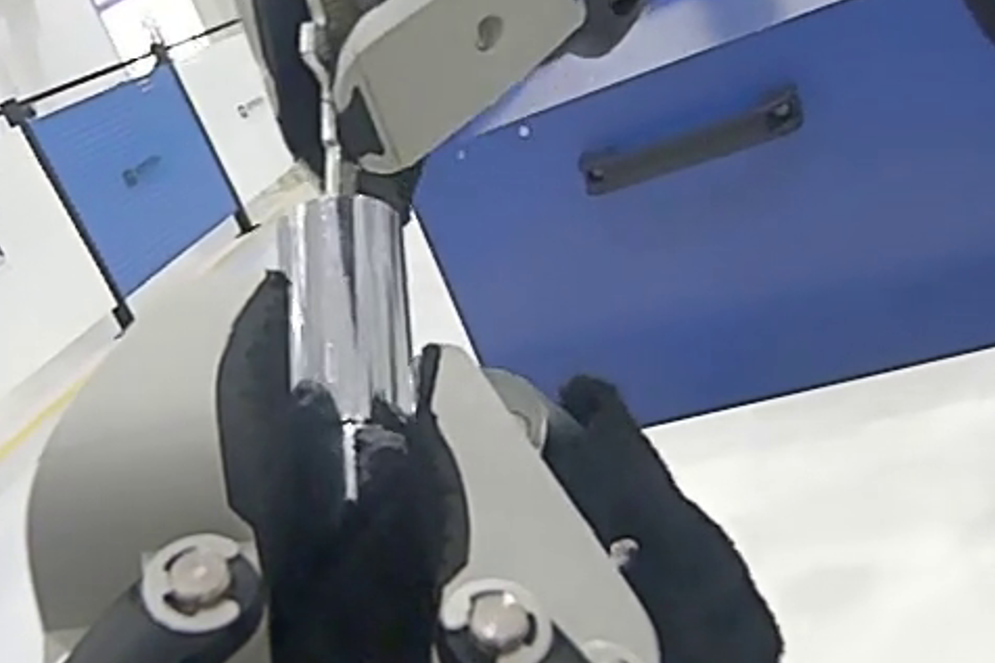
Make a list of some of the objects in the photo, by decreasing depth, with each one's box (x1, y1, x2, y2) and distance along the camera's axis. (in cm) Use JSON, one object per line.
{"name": "white barrier panel", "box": [176, 33, 293, 201], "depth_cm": 627.9}
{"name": "blue barrier panel", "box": [31, 61, 232, 297], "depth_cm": 513.3}

